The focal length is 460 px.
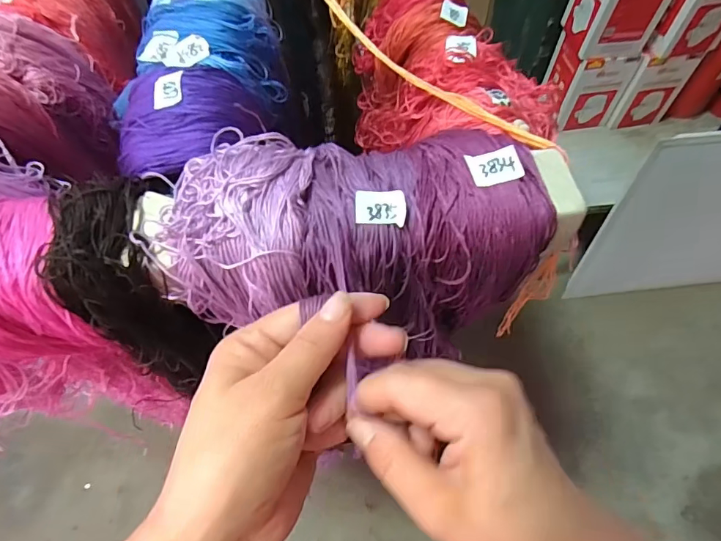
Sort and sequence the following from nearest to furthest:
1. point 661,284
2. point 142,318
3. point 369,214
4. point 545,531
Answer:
point 545,531
point 369,214
point 142,318
point 661,284

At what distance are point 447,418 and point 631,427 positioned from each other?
1.280 meters

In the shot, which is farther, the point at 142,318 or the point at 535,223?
the point at 142,318

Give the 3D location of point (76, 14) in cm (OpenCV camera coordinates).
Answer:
(-27.9, -25.2, 44.8)

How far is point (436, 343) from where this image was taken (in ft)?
1.027

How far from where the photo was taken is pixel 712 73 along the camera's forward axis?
3.307 feet

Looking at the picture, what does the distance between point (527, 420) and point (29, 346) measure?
0.279 meters

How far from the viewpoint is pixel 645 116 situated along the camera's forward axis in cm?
109.6

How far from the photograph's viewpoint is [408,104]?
384 mm

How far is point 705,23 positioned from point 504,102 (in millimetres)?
881

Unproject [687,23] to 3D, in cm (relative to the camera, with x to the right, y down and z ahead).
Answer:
(64.3, -48.5, 89.7)

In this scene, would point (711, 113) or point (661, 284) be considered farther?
point (661, 284)

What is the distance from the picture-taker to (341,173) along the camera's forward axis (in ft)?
0.828

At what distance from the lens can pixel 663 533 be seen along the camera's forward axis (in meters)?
1.126

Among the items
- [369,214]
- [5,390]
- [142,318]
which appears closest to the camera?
[369,214]

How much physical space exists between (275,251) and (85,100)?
0.320 meters

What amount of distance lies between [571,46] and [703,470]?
104.8cm

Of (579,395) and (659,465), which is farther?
(579,395)

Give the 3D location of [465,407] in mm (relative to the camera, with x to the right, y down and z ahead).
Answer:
(39, 51, 168)

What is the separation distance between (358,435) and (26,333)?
205 mm

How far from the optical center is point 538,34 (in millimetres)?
1081

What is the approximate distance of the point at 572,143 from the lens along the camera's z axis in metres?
1.136

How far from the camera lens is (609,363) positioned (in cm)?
125.6
